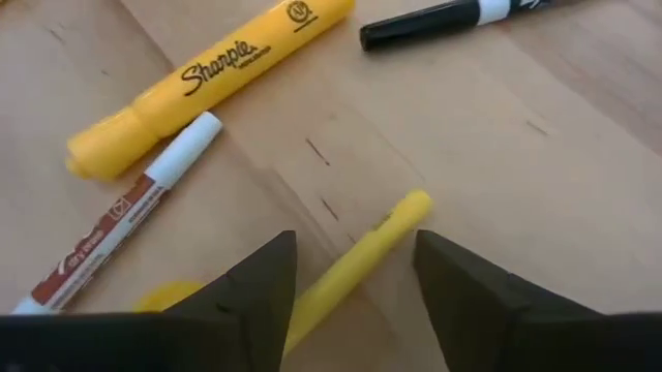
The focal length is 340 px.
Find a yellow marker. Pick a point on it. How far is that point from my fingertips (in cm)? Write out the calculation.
Where the fingertips would meet: pixel (360, 245), depth ≈ 10.9 cm
Yellow marker: pixel (111, 145), depth ≈ 11.0 cm
Ahead = object depth - fingertip depth = 11.0 - 10.9 = 0.1 cm
Right of the fingertips ≈ -8.2 cm
Down from the fingertips ≈ -3.3 cm
Total distance = sqrt(ahead^2 + right^2 + down^2) = sqrt(0.1^2 + (-8.2)^2 + (-3.3)^2) = 8.8 cm
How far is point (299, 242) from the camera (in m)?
0.106
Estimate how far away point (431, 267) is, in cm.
9.3
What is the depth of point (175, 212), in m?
0.111
